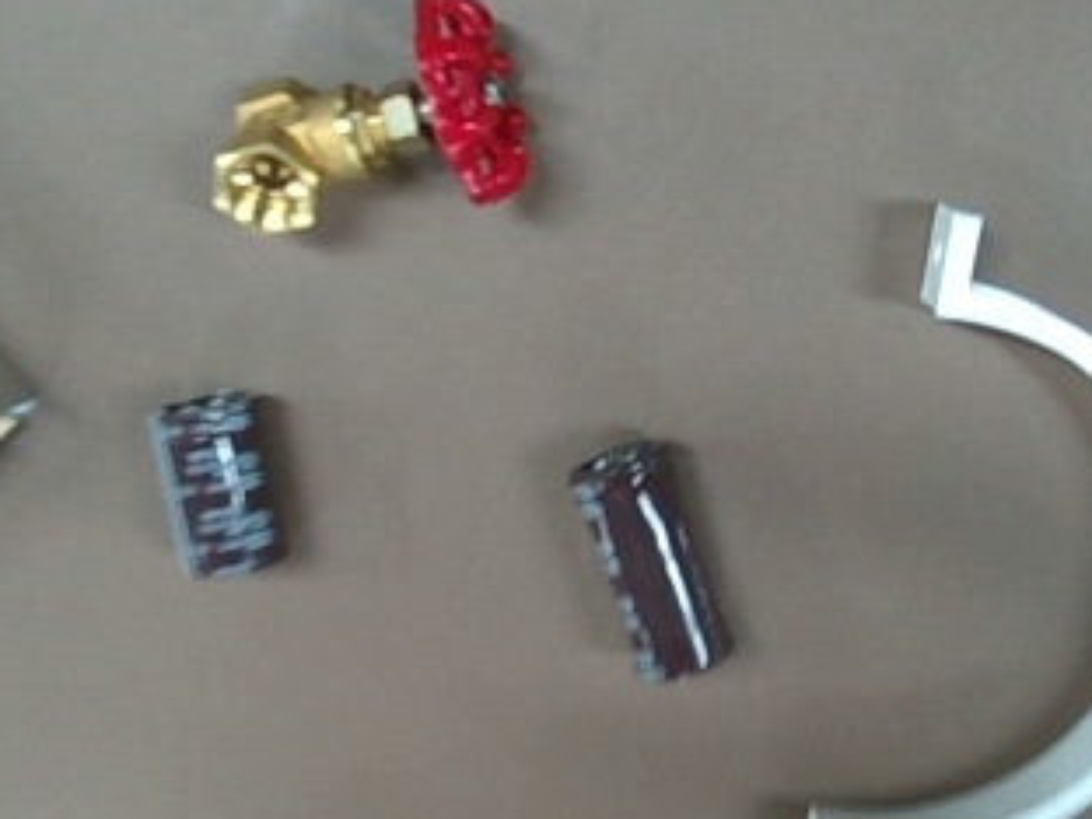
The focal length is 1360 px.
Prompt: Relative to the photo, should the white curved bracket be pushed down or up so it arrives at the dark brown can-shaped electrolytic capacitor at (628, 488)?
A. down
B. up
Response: B.

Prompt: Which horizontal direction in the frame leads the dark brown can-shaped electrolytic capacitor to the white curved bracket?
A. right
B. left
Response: A.

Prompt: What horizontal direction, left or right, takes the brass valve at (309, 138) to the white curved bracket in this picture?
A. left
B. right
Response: B.

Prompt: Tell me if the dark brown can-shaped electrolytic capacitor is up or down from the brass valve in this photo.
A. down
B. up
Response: A.

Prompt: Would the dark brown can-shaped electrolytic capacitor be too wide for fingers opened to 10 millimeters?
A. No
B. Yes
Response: B.

